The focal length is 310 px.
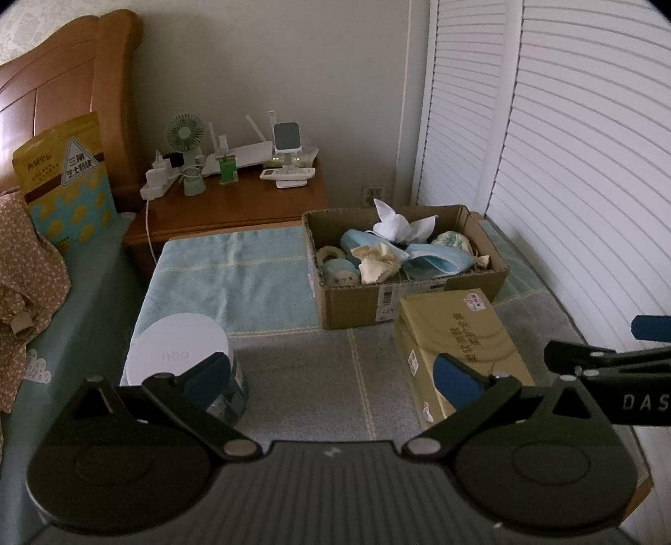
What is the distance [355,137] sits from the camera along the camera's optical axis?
3.036ft

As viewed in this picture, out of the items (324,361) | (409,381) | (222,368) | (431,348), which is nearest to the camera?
(222,368)

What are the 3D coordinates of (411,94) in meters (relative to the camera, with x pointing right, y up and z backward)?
(0.247, 0.583, -0.823)

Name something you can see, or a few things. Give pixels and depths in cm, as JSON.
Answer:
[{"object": "wooden nightstand", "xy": [235, 206], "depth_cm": 66.5}, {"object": "white-lidded jar", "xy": [180, 356], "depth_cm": 23.0}, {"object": "small fan", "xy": [185, 138], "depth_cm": 64.2}]

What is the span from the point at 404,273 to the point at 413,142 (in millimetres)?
762

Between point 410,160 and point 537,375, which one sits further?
point 410,160

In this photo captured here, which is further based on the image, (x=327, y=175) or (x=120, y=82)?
(x=327, y=175)

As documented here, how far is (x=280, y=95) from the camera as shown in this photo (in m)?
0.80

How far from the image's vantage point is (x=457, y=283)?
1.039 ft

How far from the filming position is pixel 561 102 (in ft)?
0.98

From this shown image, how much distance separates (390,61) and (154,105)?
733 millimetres

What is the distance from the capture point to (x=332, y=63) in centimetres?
75.4

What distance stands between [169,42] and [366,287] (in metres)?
0.92

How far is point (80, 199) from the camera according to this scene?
1.844 ft

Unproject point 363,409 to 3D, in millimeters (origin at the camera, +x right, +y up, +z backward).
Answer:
(29, -119, -271)

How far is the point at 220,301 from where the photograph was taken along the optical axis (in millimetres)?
372

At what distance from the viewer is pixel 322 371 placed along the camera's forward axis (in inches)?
11.93

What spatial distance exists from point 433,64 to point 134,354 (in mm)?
965
